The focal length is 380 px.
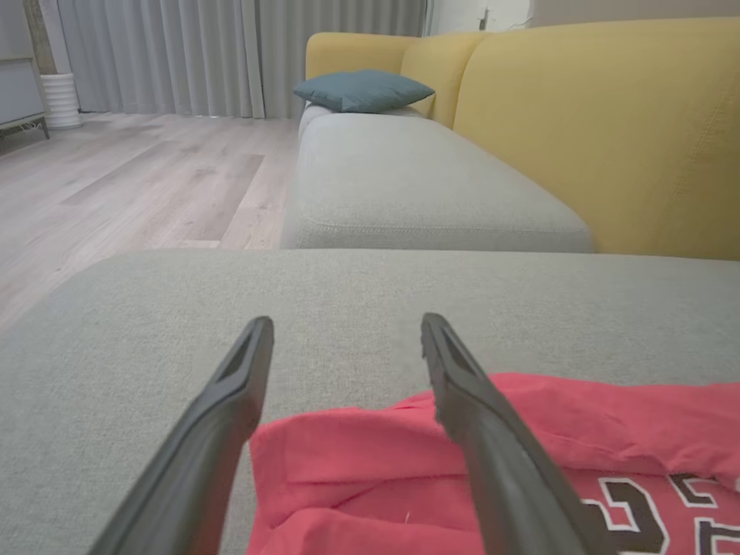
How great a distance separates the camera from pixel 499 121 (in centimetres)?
118.8

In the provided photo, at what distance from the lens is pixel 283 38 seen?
3.24 meters

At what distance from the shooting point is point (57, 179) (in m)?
1.69

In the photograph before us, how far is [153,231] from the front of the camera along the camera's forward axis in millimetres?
1291

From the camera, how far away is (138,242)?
3.939 ft

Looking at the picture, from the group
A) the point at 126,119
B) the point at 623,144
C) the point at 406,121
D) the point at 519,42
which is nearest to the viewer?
the point at 623,144

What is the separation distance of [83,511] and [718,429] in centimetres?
36.6

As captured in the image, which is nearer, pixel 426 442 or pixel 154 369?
pixel 426 442

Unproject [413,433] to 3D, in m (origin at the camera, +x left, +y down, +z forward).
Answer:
(-0.022, 0.080, 0.190)

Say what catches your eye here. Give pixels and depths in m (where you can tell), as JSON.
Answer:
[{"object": "jersey", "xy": [545, 431]}, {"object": "blue pillow", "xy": [360, 89], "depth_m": 1.610}, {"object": "yellow backrest", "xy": [622, 131], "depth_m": 0.702}]

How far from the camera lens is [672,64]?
0.62 m

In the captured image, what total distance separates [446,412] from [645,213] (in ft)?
2.43

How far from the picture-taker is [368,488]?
187 mm

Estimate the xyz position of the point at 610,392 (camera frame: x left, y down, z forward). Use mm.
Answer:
(-156, 75, 248)

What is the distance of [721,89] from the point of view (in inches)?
21.70

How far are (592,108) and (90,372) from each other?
3.060 ft

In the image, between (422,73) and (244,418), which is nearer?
(244,418)

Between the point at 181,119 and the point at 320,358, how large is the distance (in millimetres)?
3603
